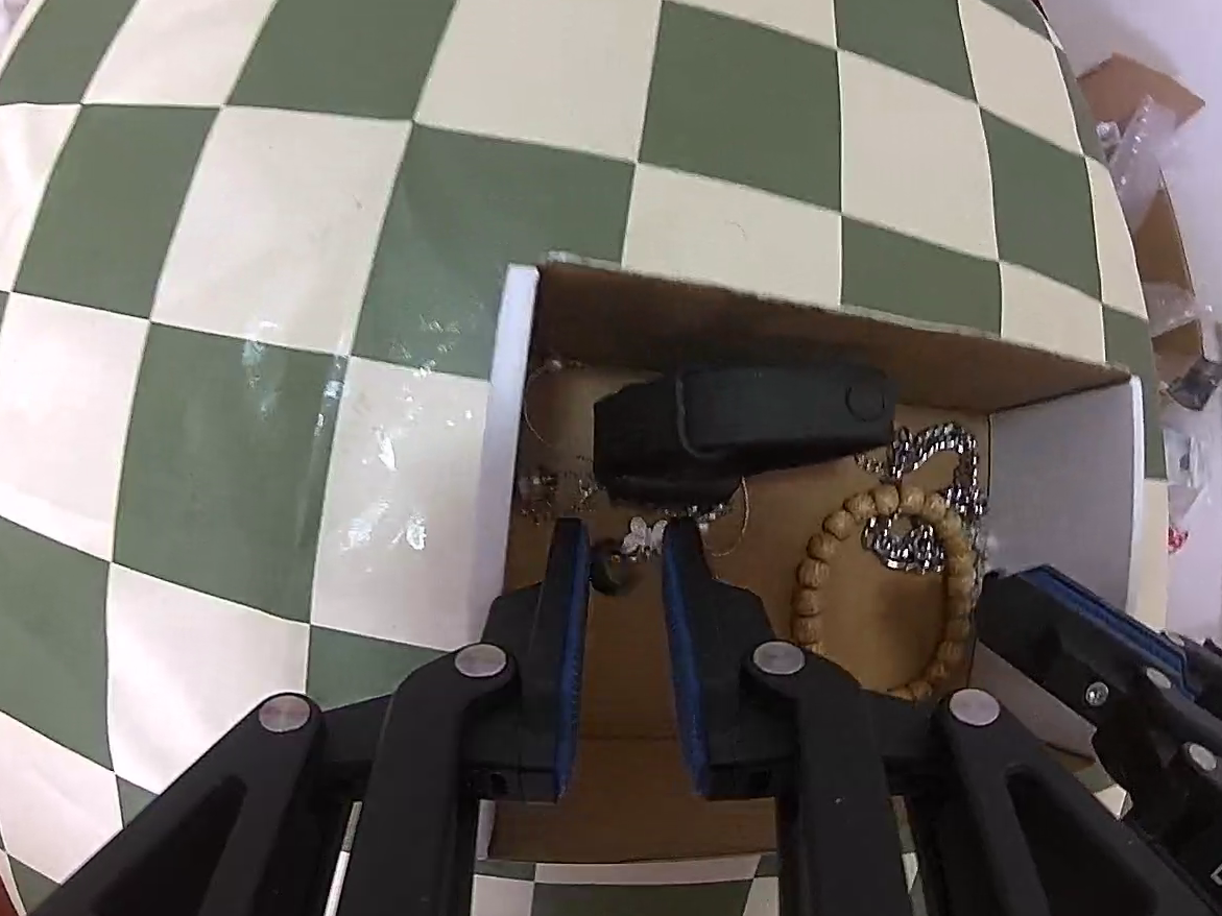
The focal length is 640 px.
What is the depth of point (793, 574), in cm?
18.2
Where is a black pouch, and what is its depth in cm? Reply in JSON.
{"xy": [743, 418], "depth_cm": 13.5}
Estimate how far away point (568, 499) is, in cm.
17.3
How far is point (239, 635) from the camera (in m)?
0.151
